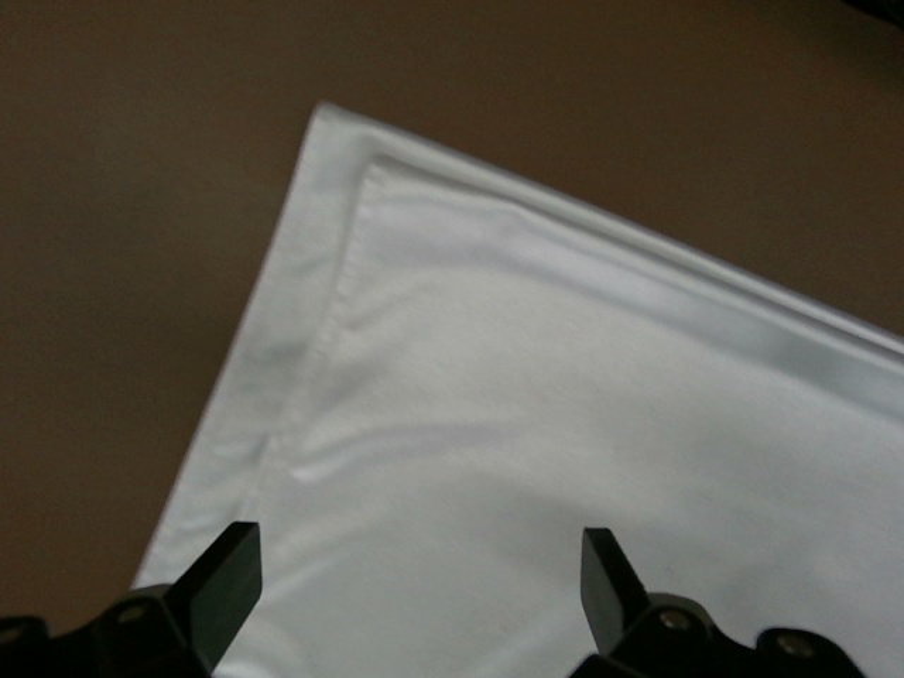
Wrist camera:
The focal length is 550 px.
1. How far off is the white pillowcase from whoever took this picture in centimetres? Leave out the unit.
30.8
